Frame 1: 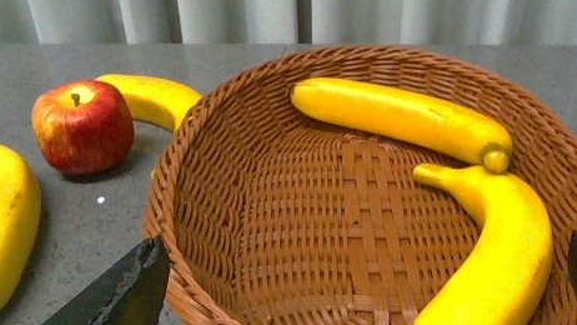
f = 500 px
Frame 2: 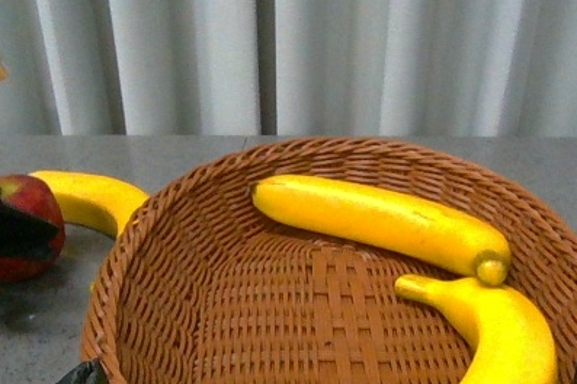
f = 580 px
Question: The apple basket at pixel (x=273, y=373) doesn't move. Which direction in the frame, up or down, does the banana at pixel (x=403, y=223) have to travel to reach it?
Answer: down

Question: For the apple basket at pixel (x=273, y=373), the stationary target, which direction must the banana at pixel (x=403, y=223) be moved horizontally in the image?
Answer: left

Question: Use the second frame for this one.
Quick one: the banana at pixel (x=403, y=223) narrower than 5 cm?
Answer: yes

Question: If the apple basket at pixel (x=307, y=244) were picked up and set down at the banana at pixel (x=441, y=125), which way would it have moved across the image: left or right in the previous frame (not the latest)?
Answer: right

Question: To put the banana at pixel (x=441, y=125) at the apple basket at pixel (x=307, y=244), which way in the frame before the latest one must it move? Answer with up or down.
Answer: down

